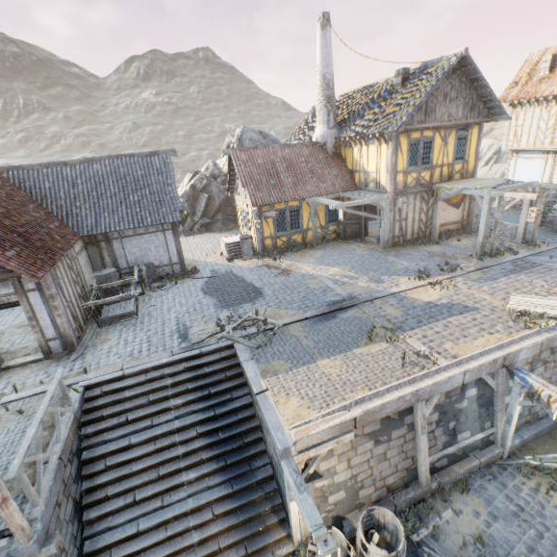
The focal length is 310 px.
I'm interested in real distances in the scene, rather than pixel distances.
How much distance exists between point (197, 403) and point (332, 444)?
4089 mm

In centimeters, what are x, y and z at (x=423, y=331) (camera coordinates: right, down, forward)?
(449, 162, 968)

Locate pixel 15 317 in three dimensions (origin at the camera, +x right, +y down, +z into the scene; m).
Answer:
(-11.29, 1.67, 13.05)

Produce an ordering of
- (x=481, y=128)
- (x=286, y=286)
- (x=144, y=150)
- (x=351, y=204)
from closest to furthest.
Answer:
(x=286, y=286)
(x=351, y=204)
(x=481, y=128)
(x=144, y=150)

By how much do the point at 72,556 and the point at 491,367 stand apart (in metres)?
10.6

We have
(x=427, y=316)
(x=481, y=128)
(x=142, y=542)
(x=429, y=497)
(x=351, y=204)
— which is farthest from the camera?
(x=481, y=128)

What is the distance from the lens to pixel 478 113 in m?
15.6

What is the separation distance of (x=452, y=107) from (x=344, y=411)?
15.5 meters

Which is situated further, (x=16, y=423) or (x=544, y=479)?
(x=544, y=479)

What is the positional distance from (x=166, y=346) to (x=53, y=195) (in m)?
9.24

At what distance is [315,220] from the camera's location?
17.8m

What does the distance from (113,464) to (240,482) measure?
128 inches

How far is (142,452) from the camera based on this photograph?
8.04 m

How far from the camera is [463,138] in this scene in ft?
52.9

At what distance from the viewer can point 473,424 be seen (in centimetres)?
881

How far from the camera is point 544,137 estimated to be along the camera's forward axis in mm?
19144

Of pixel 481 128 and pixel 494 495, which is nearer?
pixel 494 495

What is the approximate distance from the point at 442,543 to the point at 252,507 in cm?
454

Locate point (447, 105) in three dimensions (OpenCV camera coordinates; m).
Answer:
(8.19, -8.41, 14.82)

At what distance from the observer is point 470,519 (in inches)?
313

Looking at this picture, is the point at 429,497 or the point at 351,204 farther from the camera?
the point at 351,204

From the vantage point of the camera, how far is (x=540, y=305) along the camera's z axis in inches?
400

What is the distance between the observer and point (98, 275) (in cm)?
1342
